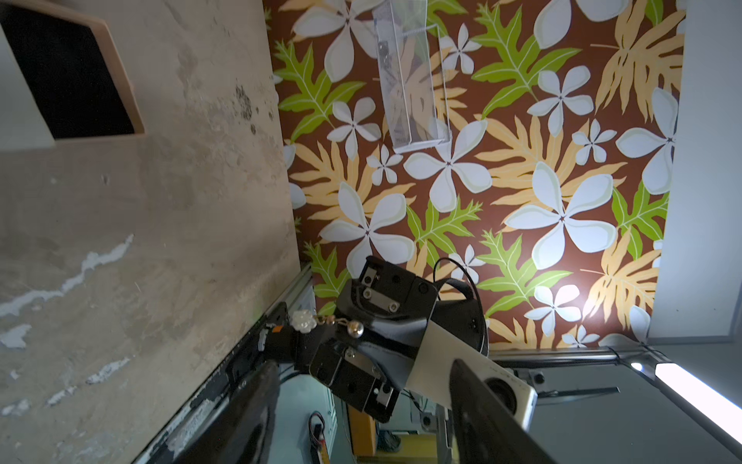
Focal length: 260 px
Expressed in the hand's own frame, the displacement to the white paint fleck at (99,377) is 23.6 centimeters to the left, 12.4 centimeters down and 8.5 centimeters forward.
